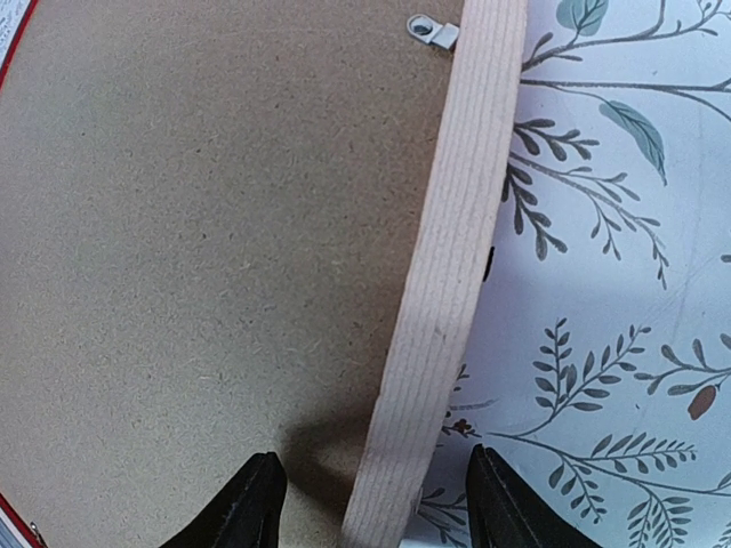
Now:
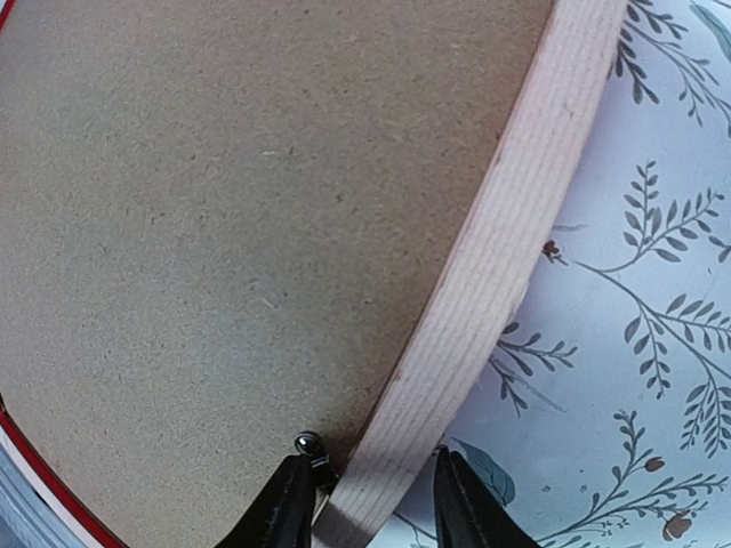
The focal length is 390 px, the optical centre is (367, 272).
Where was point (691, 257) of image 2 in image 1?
[614, 400]
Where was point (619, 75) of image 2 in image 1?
[519, 233]
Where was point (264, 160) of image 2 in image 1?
[204, 382]
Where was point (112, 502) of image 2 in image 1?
out of view
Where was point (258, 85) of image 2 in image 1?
[184, 313]
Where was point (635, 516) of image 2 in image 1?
out of view
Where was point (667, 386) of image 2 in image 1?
[603, 512]
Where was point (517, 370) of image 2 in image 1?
[451, 522]
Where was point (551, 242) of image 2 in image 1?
[462, 420]
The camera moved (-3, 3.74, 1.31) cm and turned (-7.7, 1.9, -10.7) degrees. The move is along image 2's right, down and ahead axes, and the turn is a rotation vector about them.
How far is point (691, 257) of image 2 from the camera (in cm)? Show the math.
Same point in image 1: (614, 400)
Lens distortion: too large to triangulate
Depth ≈ 7.9 cm
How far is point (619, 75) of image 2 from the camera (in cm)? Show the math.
Same point in image 1: (519, 233)
Lens distortion: too large to triangulate
Depth ≈ 8.1 cm
